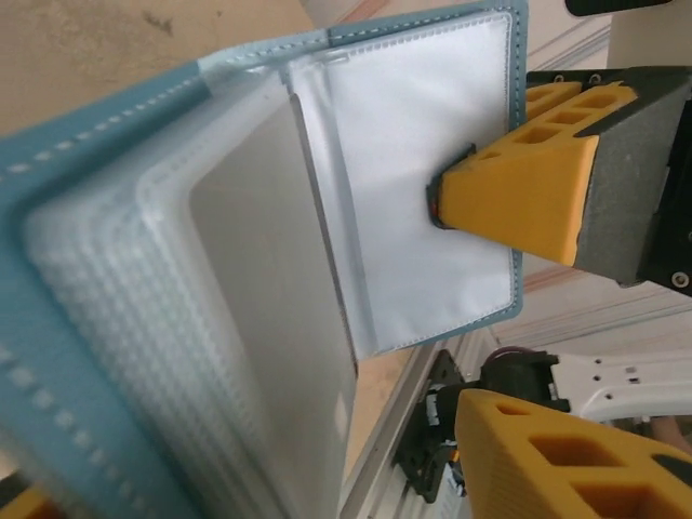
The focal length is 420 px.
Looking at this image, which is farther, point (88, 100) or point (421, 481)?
point (421, 481)

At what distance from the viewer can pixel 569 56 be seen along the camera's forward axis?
57.9 centimetres

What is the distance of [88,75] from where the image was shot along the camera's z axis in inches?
12.03

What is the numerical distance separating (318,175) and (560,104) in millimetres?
80

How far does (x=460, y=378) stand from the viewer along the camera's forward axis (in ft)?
1.926

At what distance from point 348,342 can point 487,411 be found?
0.197 feet

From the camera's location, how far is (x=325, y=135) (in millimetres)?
110

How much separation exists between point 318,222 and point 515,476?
0.248ft

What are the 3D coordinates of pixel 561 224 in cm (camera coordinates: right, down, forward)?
(5.9, -0.9, 11.2)

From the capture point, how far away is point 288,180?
3.70 inches

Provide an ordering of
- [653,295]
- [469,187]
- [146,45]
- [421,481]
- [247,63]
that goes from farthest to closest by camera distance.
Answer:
[653,295], [421,481], [146,45], [469,187], [247,63]

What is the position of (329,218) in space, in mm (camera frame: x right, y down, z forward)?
(-4, -11, 119)

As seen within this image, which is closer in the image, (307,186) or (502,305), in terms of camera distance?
(307,186)

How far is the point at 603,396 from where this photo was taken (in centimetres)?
38.6

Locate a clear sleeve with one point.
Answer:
(416, 173)

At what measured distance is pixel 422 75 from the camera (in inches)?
4.30

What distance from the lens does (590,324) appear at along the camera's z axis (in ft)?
2.298

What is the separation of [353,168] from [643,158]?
0.262ft
